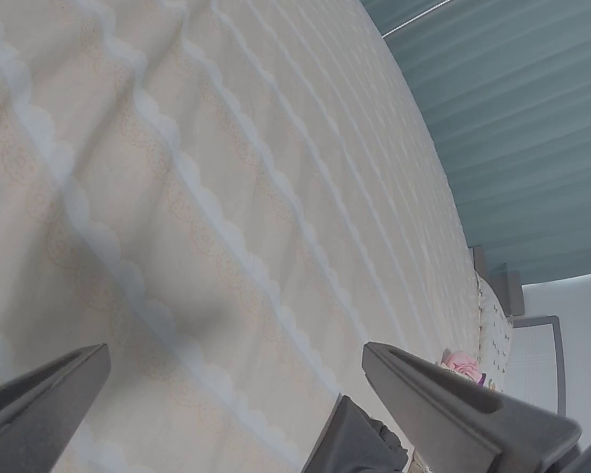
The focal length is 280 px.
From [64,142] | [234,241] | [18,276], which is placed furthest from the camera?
[234,241]

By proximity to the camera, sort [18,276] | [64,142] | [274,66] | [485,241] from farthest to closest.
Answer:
[485,241], [274,66], [64,142], [18,276]

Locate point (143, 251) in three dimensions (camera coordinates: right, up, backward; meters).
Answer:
(-0.084, -0.010, -0.139)

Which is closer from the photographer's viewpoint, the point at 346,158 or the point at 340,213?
the point at 340,213

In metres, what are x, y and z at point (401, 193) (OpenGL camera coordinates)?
(0.202, 0.078, -0.520)

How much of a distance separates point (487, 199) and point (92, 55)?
1797 millimetres

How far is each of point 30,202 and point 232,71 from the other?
0.653 feet

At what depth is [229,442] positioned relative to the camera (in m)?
0.163

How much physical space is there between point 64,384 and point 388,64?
1.024 m

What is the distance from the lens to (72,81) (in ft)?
0.365

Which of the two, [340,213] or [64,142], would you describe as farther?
[340,213]

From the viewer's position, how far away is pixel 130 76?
14.1cm

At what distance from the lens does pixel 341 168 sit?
0.341 metres

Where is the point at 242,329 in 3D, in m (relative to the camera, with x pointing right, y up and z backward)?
(-0.035, -0.065, -0.186)

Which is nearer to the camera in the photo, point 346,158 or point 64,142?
point 64,142

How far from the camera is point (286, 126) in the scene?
0.874ft

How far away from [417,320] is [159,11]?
0.567 metres

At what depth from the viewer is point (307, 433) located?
0.738 ft

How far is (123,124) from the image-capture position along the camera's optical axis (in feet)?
0.448

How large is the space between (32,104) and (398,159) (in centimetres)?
59.8

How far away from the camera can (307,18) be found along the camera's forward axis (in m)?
0.393

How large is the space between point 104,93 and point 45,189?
0.071m

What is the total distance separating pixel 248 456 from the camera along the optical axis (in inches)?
6.78
